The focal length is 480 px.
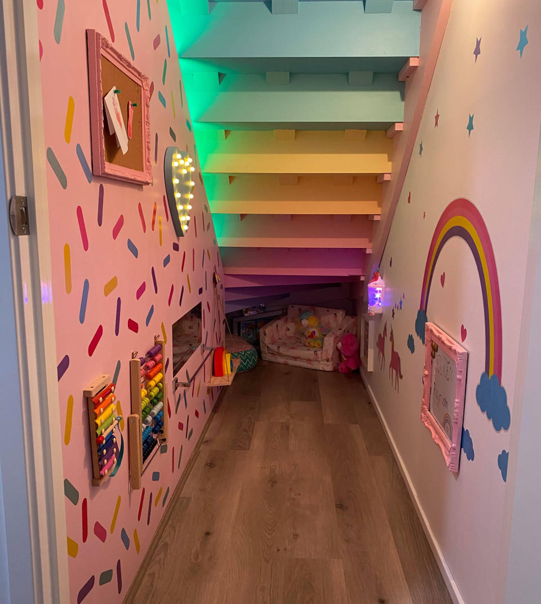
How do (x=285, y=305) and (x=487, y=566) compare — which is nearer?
(x=487, y=566)

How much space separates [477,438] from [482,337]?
1.09 feet

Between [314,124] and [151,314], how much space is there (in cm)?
140

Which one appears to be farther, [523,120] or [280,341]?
[280,341]

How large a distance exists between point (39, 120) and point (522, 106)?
116 centimetres

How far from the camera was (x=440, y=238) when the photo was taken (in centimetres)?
196

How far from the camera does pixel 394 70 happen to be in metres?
2.41

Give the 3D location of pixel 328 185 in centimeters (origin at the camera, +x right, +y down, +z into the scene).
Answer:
(37, -75, 312)

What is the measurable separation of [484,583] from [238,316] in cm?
352

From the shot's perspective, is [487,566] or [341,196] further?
[341,196]

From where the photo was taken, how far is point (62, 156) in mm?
1193

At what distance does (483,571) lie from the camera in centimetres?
147

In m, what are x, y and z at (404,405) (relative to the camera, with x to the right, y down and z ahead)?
(0.72, 0.56, 2.60)

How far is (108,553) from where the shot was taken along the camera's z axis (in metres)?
1.54

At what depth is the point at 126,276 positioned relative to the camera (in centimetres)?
166

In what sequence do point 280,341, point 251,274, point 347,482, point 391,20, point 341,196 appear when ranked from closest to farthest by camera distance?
point 391,20 → point 347,482 → point 341,196 → point 251,274 → point 280,341

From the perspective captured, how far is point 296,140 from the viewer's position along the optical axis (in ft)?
9.34

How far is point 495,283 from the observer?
142 cm

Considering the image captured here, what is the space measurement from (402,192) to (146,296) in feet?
5.03

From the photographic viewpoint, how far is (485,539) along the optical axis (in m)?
1.46

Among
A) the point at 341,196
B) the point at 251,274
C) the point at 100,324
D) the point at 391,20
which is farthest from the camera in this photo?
the point at 251,274

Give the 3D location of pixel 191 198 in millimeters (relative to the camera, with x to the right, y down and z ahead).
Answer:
(-409, -541, 2516)

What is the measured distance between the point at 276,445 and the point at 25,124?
2450 mm
